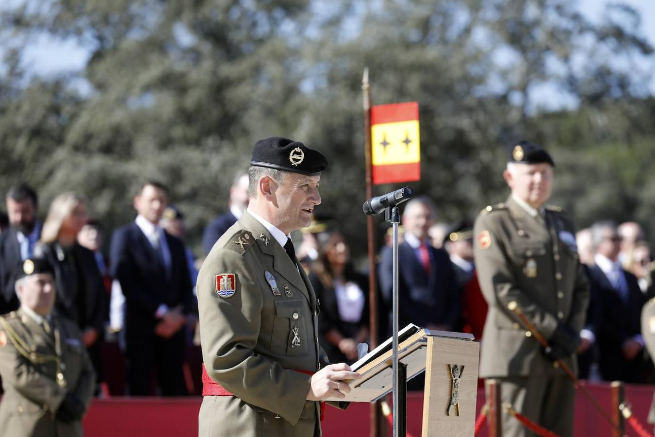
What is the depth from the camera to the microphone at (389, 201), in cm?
805.5
